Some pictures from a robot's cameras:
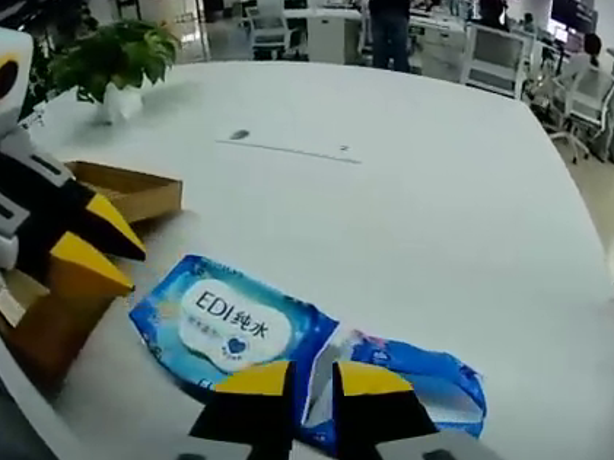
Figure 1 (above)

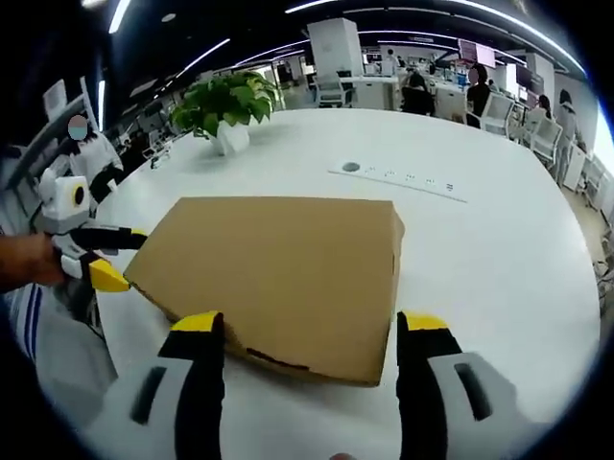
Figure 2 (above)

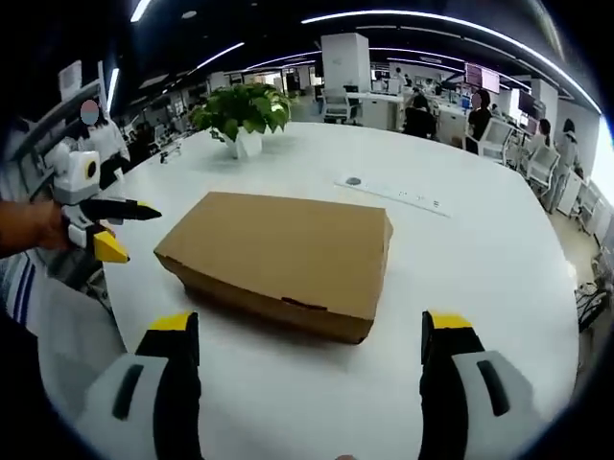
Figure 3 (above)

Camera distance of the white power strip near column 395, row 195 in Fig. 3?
43.3 cm or so.
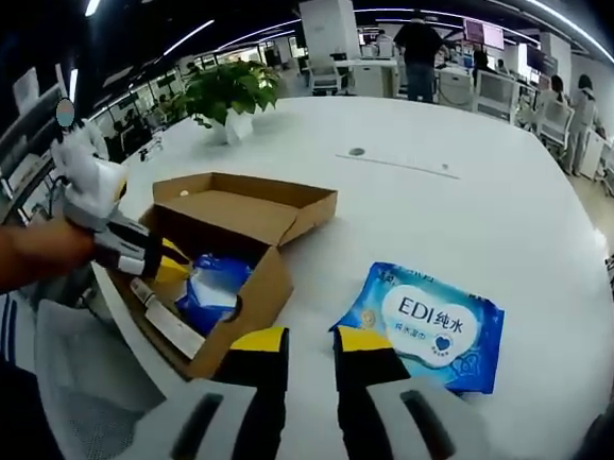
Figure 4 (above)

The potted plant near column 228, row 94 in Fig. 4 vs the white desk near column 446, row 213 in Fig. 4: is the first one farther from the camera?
Yes.
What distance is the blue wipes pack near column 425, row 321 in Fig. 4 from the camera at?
Roughly 18.6 cm.
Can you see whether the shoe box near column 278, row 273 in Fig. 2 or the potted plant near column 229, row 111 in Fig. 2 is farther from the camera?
It would be the potted plant.
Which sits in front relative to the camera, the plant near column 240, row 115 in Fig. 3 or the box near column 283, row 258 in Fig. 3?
The box, by the look of it.
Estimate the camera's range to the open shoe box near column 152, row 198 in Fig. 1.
The camera is 34.4 cm from the open shoe box near column 152, row 198 in Fig. 1.
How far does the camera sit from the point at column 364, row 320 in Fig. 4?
Approximately 19.9 cm.
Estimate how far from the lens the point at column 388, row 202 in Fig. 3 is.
Close to 41.3 cm.
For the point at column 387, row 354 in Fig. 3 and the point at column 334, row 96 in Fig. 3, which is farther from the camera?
The point at column 334, row 96 in Fig. 3, it's more distant.
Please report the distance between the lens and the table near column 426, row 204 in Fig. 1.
Approximately 41.1 cm.
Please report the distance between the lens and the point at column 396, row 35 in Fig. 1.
Close to 221.0 cm.
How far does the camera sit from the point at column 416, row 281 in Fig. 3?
The depth is 26.2 cm.
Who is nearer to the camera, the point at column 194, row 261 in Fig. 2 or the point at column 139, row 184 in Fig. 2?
Closer: the point at column 194, row 261 in Fig. 2
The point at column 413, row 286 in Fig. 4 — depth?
That's 21.6 cm.
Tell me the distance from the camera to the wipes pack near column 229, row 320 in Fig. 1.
Roughly 25.8 cm.
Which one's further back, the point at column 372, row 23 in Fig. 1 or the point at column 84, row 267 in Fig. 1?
The point at column 372, row 23 in Fig. 1 sits farther back.
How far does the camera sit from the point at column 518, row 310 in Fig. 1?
I'd estimate 27.9 cm.
